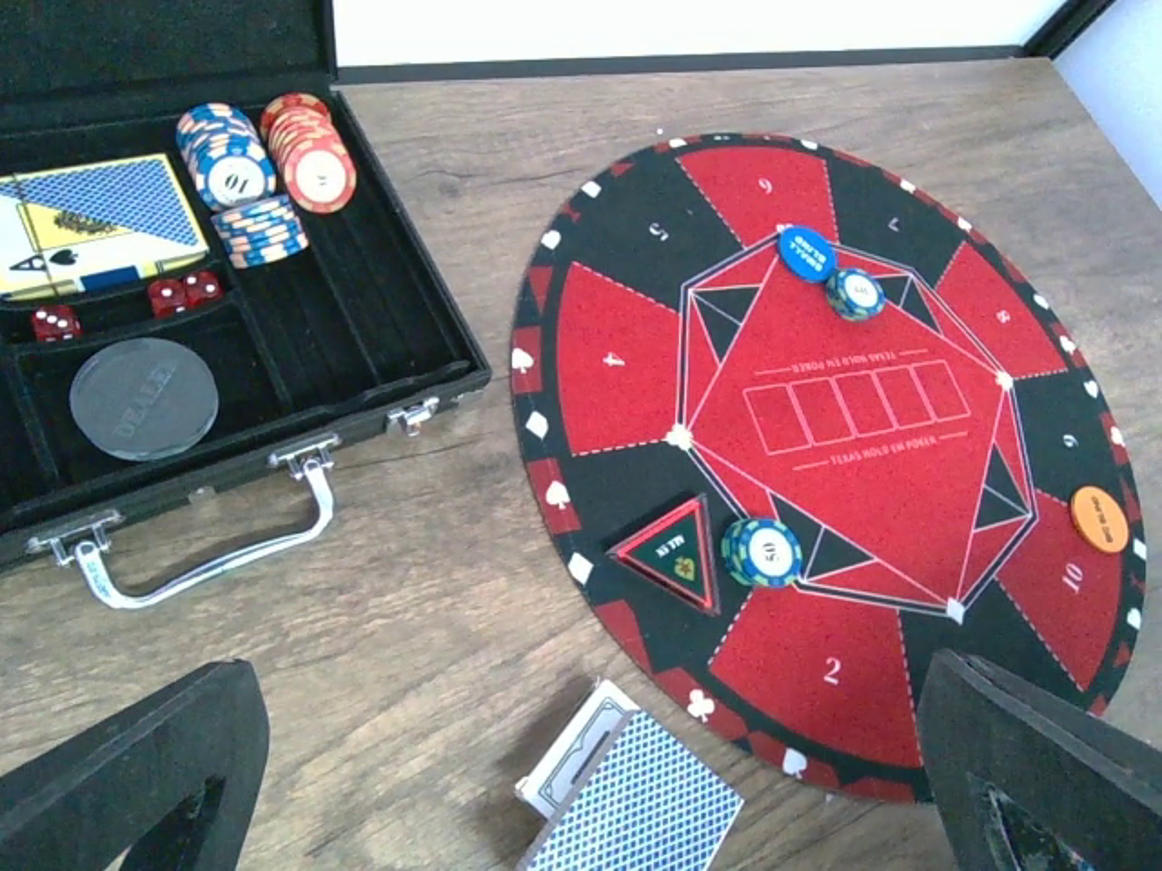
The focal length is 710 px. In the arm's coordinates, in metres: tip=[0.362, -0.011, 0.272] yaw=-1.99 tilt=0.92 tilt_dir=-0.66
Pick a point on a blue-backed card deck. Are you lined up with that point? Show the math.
Blue-backed card deck: at (111, 222)
Where the gripper would land if lowered vertically: (421, 756)
Offset right in the image ≈ -0.177 m
Offset up in the image ≈ 0.241 m
Image right, in the arm's axes = (cos(yaw), sin(yaw)) = (cos(-1.99), sin(-1.99)) = (-0.407, -0.913)
Image up, in the arm's axes = (-sin(yaw), cos(yaw)) = (0.913, -0.407)
Move = offset right * image right + offset up * image up = -0.177 * (-0.407, -0.913) + 0.241 * (0.913, -0.407) = (0.292, 0.064) m
New position = tip + move = (0.362, -0.011) + (0.292, 0.064) = (0.654, 0.053) m
Distance to move = sqrt(0.292^2 + 0.064^2) = 0.299 m
Lined up (within 0.02 m)? 0.299 >= 0.02, so no
